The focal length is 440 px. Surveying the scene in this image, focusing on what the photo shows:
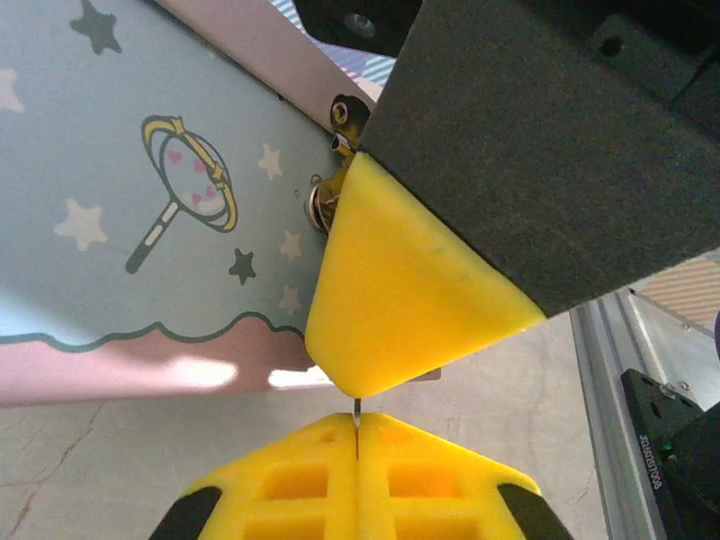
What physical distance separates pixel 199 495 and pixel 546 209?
2.41 inches

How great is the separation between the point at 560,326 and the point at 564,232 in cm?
38.5

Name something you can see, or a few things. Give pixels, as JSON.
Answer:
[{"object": "single cartoon-printed tin box", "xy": [135, 203]}]

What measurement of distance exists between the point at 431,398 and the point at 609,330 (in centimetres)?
27.4

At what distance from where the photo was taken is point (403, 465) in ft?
0.234

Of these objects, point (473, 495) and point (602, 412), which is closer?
point (473, 495)

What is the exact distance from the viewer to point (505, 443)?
0.257m

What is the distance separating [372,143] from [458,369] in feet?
0.835

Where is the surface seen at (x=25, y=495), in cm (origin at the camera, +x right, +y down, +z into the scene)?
(-11.1, 7.6, 14.8)

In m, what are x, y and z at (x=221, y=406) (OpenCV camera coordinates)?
(-0.061, 0.062, 0.203)

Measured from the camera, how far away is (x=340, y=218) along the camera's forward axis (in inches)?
2.67

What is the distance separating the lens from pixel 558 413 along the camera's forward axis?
0.299 meters

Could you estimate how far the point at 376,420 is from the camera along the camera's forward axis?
0.086 meters

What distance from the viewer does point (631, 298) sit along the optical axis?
527mm

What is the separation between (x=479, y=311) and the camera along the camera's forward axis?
0.194 feet

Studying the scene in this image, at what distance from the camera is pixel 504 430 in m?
0.266

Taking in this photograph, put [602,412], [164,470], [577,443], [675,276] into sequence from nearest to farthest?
[164,470] < [577,443] < [602,412] < [675,276]

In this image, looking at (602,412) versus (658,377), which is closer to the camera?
(602,412)
